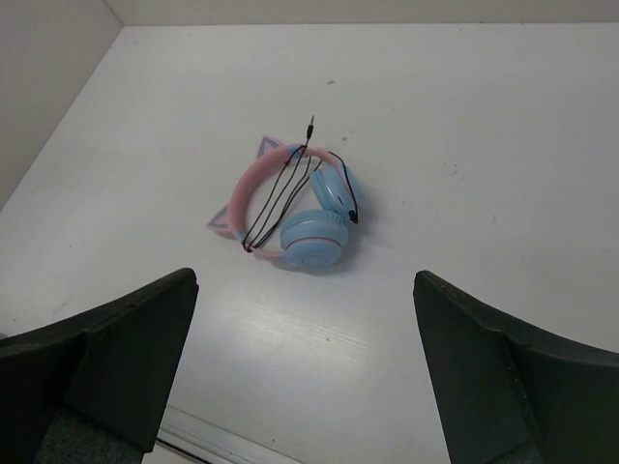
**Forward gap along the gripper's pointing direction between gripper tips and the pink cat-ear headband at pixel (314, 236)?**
~20.2 cm

